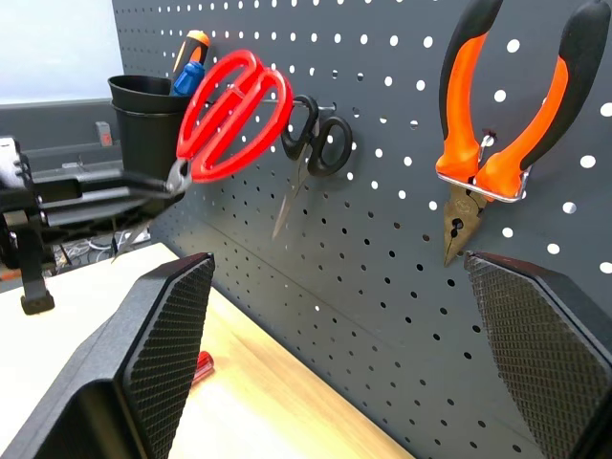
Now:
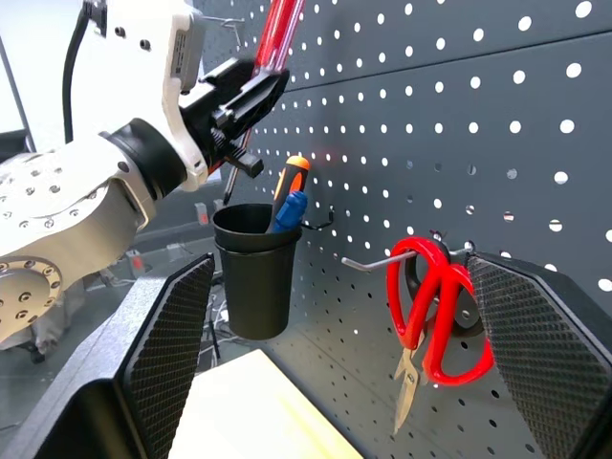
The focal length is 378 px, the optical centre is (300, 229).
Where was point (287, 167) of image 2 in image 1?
[187, 40]
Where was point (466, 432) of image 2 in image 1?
[323, 269]
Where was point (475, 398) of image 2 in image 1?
[330, 237]
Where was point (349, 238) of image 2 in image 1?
hidden
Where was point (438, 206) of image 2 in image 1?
[312, 73]
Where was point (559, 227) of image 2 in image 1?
[390, 81]
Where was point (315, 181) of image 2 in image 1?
[214, 59]
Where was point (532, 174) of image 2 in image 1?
[375, 39]
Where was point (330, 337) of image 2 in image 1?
[224, 214]
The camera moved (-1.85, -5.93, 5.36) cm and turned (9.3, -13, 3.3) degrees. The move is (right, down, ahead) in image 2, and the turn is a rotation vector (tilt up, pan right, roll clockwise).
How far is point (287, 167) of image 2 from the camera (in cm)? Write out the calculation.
Match in image 1: (187, 40)
Lens distortion: small
Corrected for the turn = (187, 40) rotated by (-9.3, 13, -3.3) degrees = (272, 121)
Disparity in y = 121 − 167 = -46 px
Pixels from centre = 121 − 229 = -108 px
Depth = (focal length × move down − pixels from centre × move ahead) / disparity = (378 × (-5.93) − (-108) × 5.36) / (-46) = (-2241.54 − (-578.88)) / (-46) = -1662.66 / (-46) = 36.1 cm
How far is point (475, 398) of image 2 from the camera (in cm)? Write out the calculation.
Match in image 1: (330, 237)
Lens distortion: small
Corrected for the turn = (330, 237) rotated by (-9.3, 13, -3.3) degrees = (423, 297)
Disparity in y = 297 − 398 = -101 px
Pixels from centre = 297 − 229 = 68 px
Depth = (focal length × move down − pixels from centre × move ahead) / disparity = (378 × (-5.93) − 68 × 5.36) / (-101) = (-2241.54 − 364.48) / (-101) = -2606.02 / (-101) = 25.8 cm
